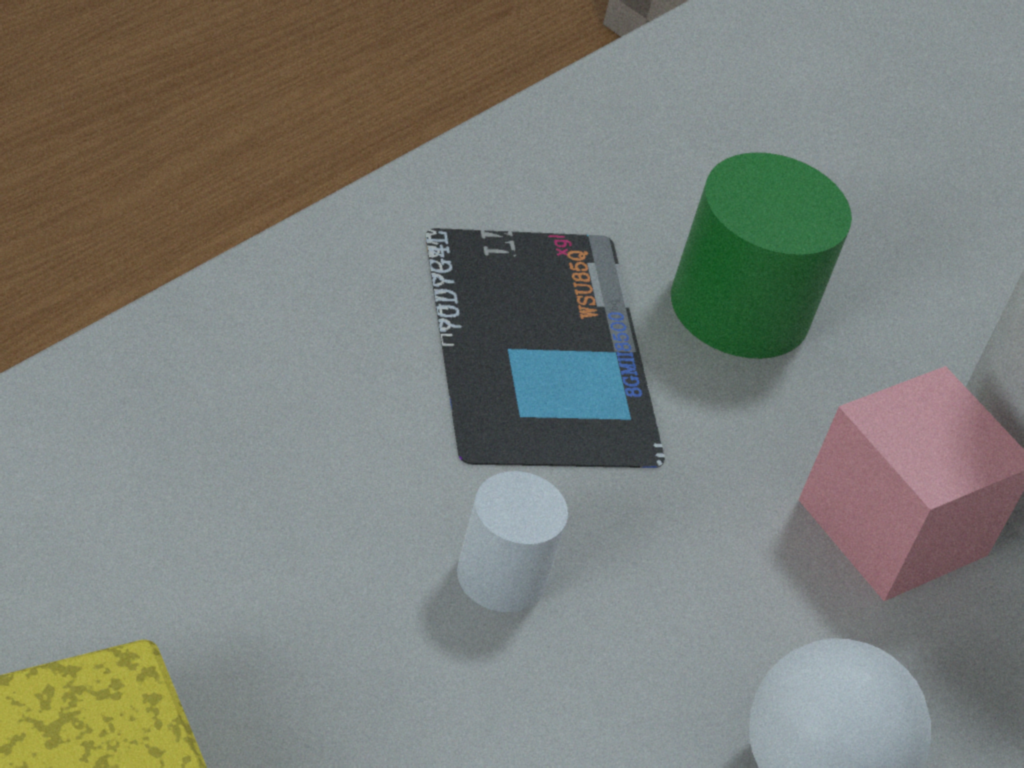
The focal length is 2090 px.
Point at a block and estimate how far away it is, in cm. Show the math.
Location: (914, 482)
Edge pixels: (837, 544), (991, 415)
Apparent span = √((991 − 837)² + (544 − 415)²) = 201 px
Actual span ≈ 5.0 cm
Depth = focal length × actual span ÷ apparent span = 2090 × 5.0 ÷ 201 = 52.0 cm
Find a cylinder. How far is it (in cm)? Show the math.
Location: (511, 541)
Edge pixels: (491, 609), (531, 474)
Apparent span = √((531 − 491)² + (609 − 474)²) = 141 px
Actual span ≈ 3.3 cm
Depth = focal length × actual span ÷ apparent span = 2090 × 3.3 ÷ 141 = 48.9 cm
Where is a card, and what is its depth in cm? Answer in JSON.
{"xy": [540, 351], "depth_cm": 55.5}
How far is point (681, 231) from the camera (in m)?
0.600
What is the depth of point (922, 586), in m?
0.523
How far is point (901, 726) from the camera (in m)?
0.447
